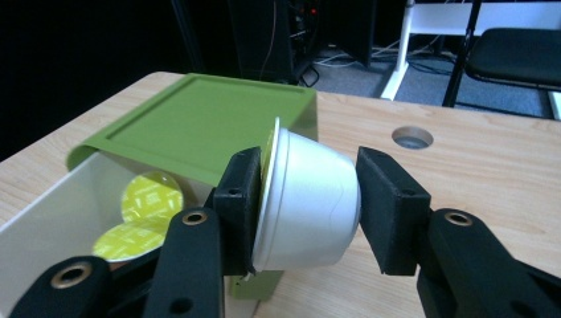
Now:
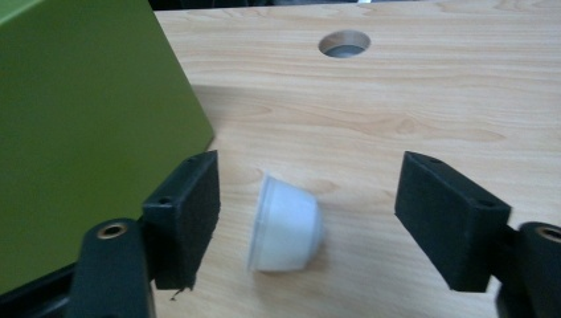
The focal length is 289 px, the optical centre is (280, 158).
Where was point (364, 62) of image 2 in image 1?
[430, 156]
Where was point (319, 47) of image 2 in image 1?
[392, 136]
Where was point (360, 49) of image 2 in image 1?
[424, 143]
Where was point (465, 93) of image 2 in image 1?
[511, 193]
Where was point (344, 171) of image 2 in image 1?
hidden
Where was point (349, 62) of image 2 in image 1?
[418, 154]
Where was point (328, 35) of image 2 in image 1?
[398, 128]
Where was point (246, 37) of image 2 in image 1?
[331, 119]
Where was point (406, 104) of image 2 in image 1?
[466, 194]
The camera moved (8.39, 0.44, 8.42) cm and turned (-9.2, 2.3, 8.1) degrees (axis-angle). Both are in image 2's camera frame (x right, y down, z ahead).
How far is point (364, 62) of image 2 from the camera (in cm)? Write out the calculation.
Same point in image 1: (430, 156)
Lens distortion: small
Without the rotation = (430, 156) rotated by (9.2, -2.3, -8.1) degrees = (413, 89)
Disparity in x = 413 − 364 = 49 px
Pixels from centre = 413 − 280 = 133 px
Depth = (focal length × move right − pixels from centre × move ahead) ÷ disparity = (289 × 8.39 − 133 × 8.42) ÷ 49 = (2424.71 − 1119.86) ÷ 49 = 1304.85 ÷ 49 = 26.6 cm
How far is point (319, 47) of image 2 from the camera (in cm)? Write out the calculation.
Same point in image 1: (392, 136)
Lens distortion: small
Without the rotation = (392, 136) rotated by (9.2, -2.3, -8.1) degrees = (374, 74)
Disparity in x = 374 − 319 = 55 px
Pixels from centre = 374 − 280 = 94 px
Depth = (focal length × move right − pixels from centre × move ahead) ÷ disparity = (289 × 8.39 − 94 × 8.42) ÷ 55 = (2424.71 − 791.48) ÷ 55 = 1633.23 ÷ 55 = 29.7 cm
